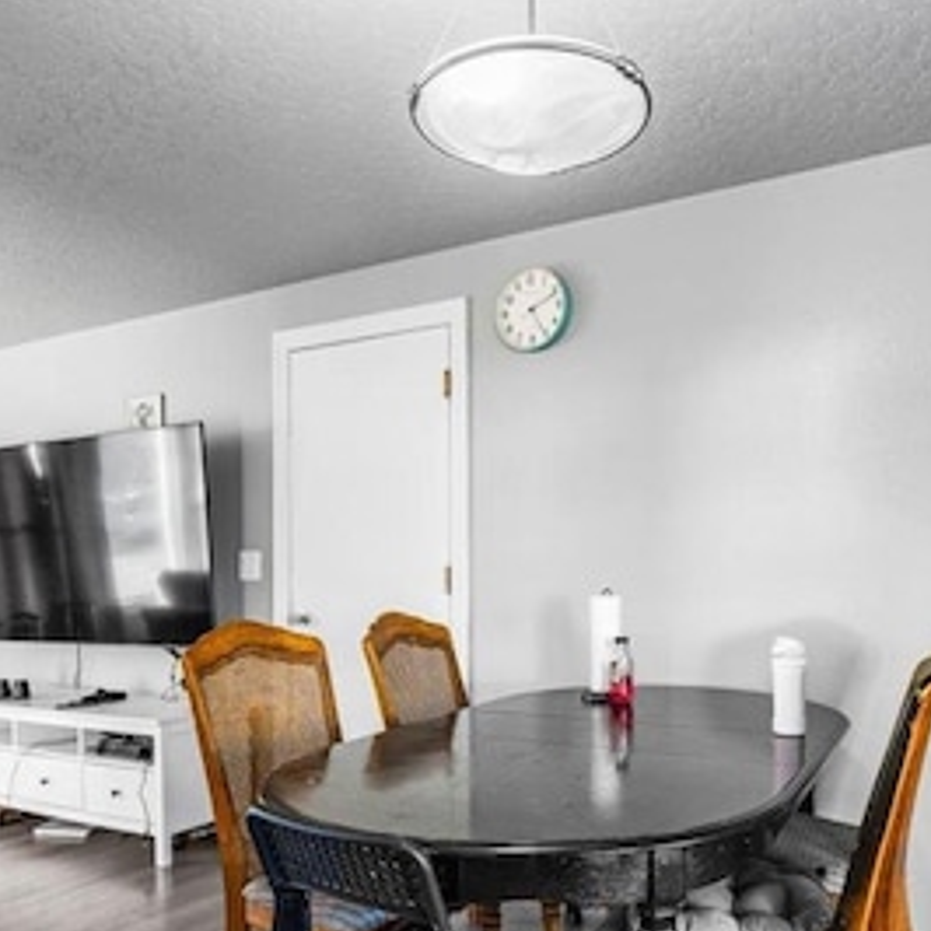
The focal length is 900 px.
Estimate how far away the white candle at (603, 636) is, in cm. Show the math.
Opposite edges: (602, 588), (602, 698)
True size: about 29.3 cm
Apparent size = 698 - 588 = 110 px
Distance from the camera = focal length * true size / apparent size = 900 * 29.3 / 110 = 239.7 cm
